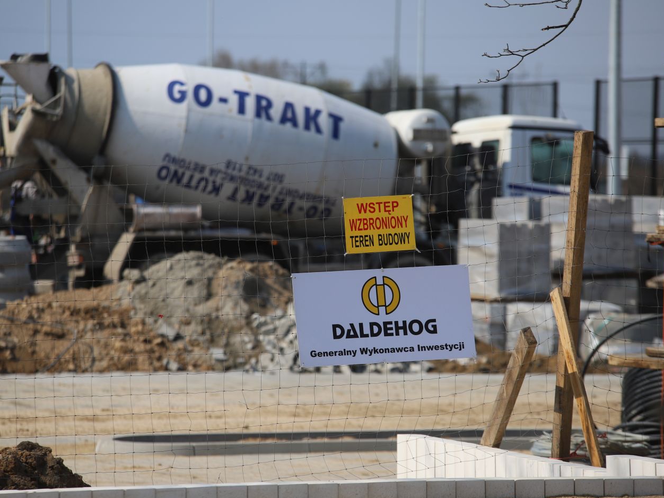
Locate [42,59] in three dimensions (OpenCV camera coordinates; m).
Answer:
(-4.98, -3.26, 26.46)

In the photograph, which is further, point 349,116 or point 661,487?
point 349,116

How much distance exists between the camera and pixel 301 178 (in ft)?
96.2

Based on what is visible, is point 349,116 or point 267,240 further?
point 349,116

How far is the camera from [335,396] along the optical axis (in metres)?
19.6

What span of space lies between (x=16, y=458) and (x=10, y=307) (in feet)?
49.4

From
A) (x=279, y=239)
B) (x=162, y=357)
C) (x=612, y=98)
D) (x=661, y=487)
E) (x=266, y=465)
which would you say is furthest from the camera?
(x=612, y=98)

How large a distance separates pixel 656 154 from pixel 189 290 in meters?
29.4

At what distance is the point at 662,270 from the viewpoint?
29.3 metres

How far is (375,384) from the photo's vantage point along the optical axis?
19909 millimetres

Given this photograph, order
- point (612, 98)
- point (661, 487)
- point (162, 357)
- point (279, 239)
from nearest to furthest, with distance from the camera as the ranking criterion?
1. point (661, 487)
2. point (162, 357)
3. point (279, 239)
4. point (612, 98)

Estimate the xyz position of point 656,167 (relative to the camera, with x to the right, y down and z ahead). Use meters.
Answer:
(10.38, -2.61, 49.44)

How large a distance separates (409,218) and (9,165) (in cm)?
1778

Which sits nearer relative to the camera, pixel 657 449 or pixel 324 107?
pixel 657 449

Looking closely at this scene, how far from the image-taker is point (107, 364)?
882 inches

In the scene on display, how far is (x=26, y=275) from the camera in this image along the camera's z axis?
25261mm

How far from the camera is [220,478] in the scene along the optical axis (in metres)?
11.9

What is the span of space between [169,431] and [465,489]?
21.6ft

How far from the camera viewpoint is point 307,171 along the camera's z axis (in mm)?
27189

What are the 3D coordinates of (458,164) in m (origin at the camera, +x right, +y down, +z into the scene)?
(2.80, -1.87, 34.17)

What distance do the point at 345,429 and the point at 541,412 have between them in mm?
3349

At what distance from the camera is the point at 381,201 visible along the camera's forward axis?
10.5m

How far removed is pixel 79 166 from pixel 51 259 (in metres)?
4.35
